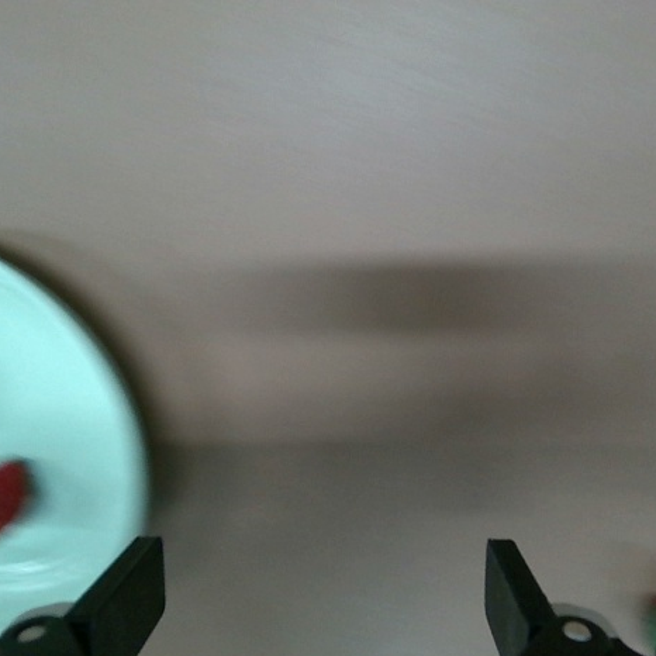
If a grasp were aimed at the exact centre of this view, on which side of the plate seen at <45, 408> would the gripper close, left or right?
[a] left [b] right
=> [b] right
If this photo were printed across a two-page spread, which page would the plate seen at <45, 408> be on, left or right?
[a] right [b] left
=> [b] left
